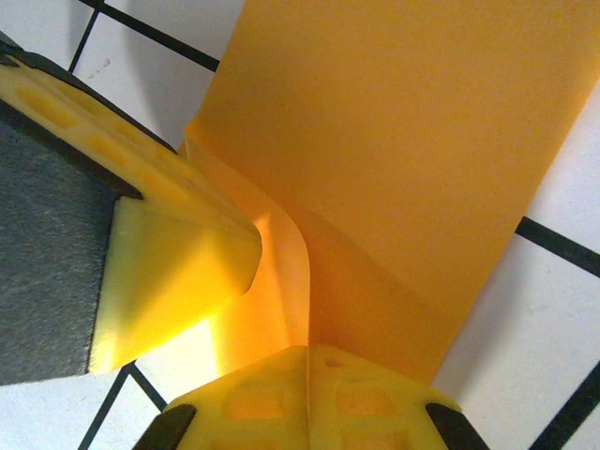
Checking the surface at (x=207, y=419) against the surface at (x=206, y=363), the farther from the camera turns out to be the surface at (x=206, y=363).
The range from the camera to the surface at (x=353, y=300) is 9.2 cm.
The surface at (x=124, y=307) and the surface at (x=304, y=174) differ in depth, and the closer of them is the surface at (x=124, y=307).
